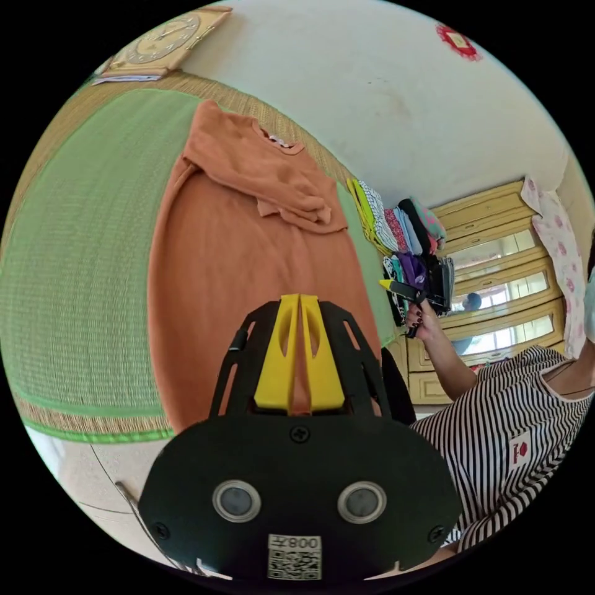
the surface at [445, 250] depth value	47.7 in
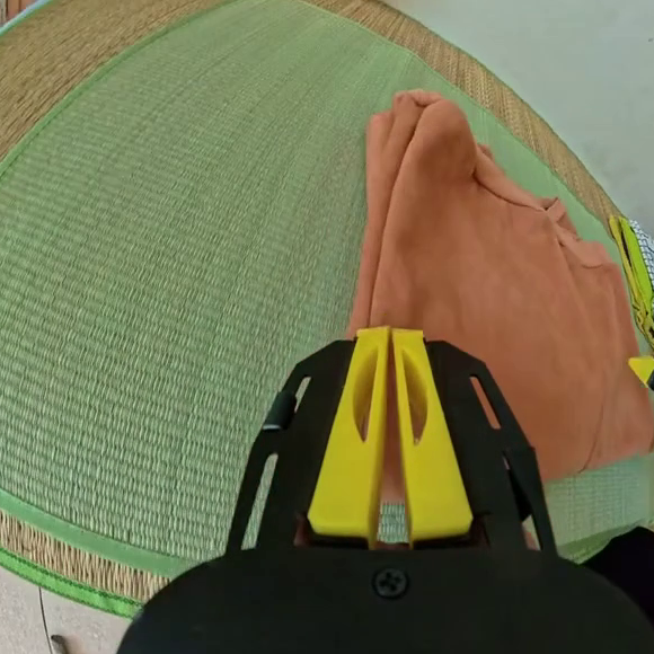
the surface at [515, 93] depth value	23.9 in
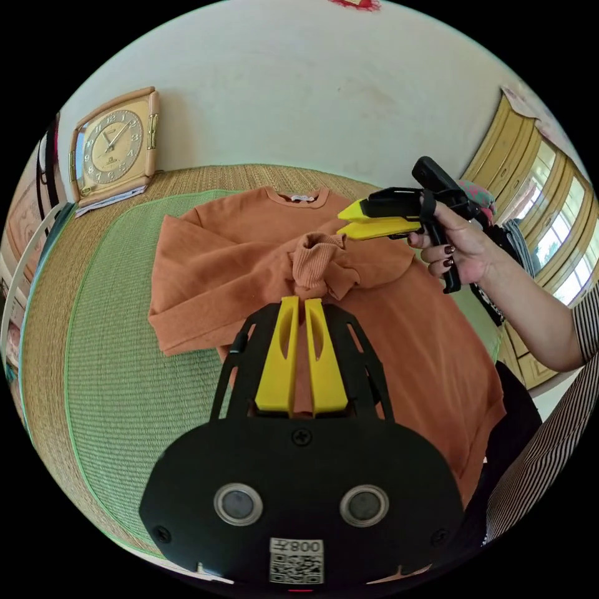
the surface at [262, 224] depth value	14.5 in
